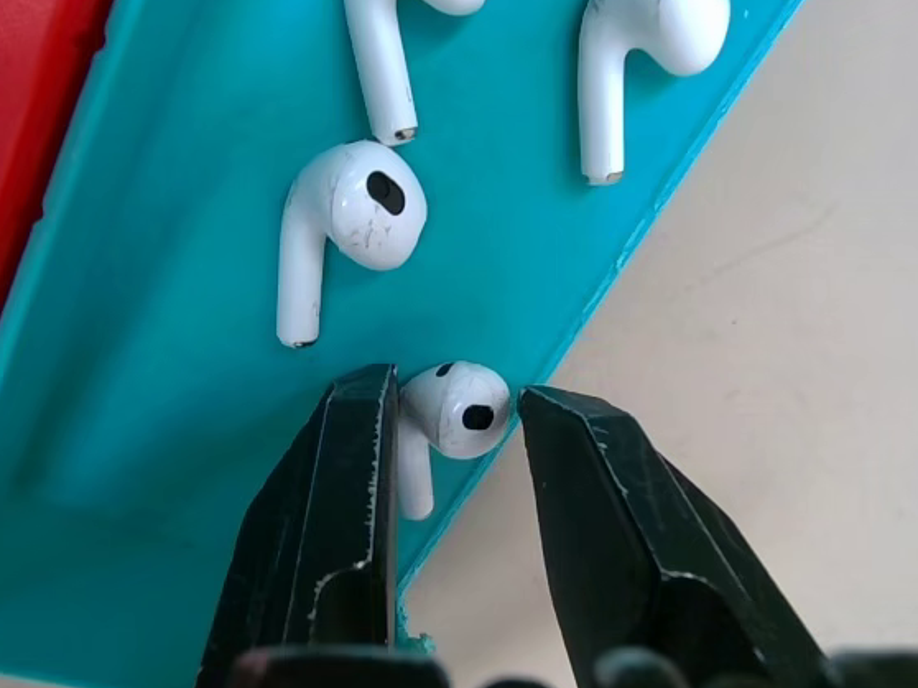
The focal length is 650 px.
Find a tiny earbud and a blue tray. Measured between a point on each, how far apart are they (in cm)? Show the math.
Tiny earbud: at (356, 198), depth ≈ 8.1 cm
Blue tray: at (140, 397), depth ≈ 9.3 cm
Offset in the image plane ≈ 4.1 cm
Depth offset = 9.3 − 8.1 = 1.2 cm
Distance = √(offset in the image plane² + depth offset²) = √(4.1² + 1.2²) = 4.3 cm
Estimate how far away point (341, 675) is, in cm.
4.8
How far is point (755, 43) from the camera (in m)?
0.093
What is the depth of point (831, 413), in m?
0.130
